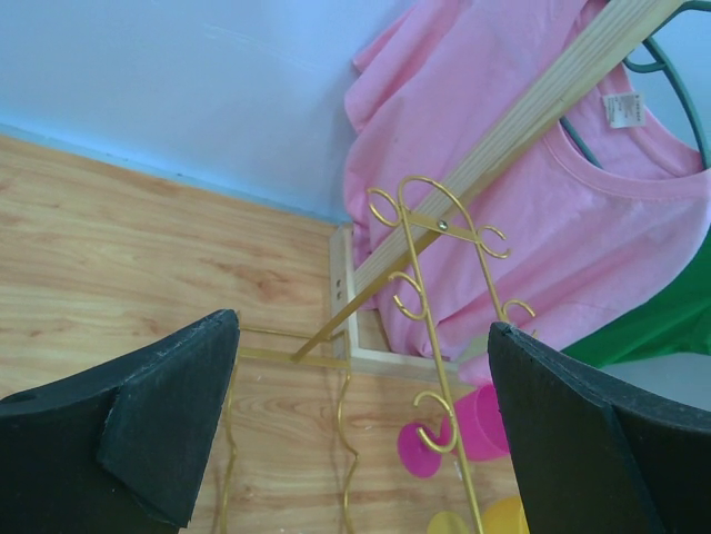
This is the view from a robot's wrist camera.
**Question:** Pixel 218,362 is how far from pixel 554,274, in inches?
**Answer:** 16.7 in

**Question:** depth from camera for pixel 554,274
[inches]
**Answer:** 18.5 in

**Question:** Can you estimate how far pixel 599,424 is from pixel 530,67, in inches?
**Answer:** 17.0 in

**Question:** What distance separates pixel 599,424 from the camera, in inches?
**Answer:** 3.1 in

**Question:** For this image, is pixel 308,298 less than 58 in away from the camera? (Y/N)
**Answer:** Y

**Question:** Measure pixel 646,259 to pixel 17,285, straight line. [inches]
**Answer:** 25.6 in

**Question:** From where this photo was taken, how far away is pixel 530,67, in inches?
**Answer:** 16.7 in

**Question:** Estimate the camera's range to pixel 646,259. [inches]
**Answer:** 15.9 in

